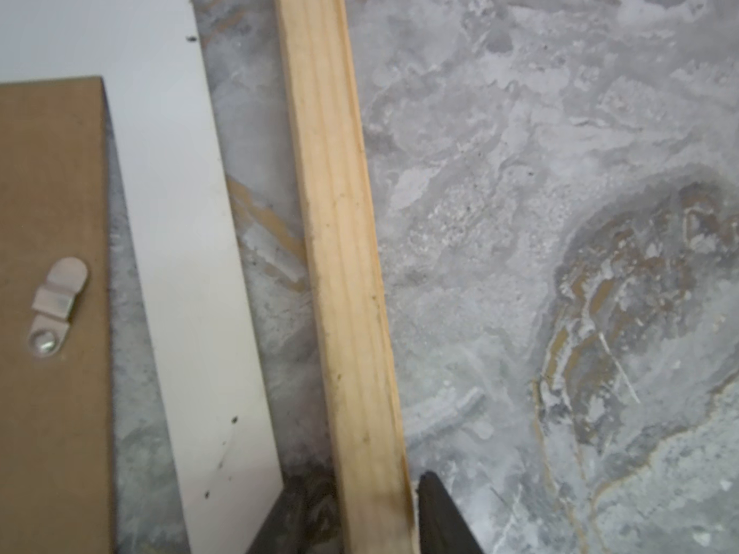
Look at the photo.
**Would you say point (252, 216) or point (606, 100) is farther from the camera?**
When point (252, 216) and point (606, 100) are compared by camera distance, the farther is point (606, 100).

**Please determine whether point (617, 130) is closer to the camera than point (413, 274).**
No

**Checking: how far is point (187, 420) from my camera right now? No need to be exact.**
Point (187, 420) has a depth from the camera of 9 cm.

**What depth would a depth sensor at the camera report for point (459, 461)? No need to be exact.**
The depth of point (459, 461) is 11 cm.

